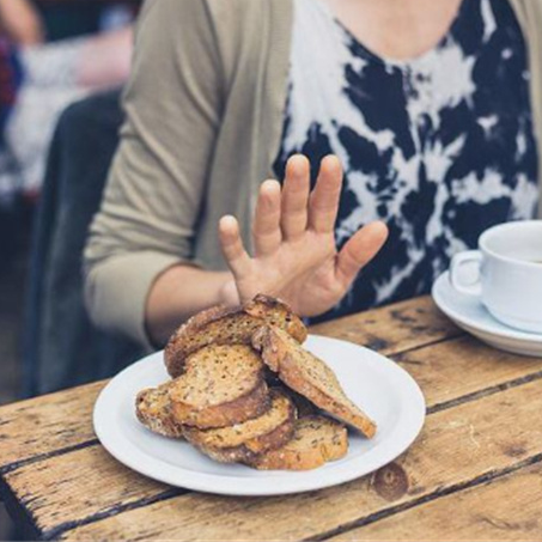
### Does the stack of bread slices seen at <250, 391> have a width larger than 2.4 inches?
yes

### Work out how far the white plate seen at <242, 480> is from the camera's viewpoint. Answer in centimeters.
The white plate seen at <242, 480> sits about 90.6 centimeters away.

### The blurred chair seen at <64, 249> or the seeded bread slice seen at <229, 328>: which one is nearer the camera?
It's the seeded bread slice.

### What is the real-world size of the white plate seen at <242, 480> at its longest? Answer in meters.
0.204 meters.

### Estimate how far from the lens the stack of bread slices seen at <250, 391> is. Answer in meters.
That's 0.934 meters.

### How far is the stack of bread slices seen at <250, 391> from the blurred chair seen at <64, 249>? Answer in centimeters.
70.2 centimeters

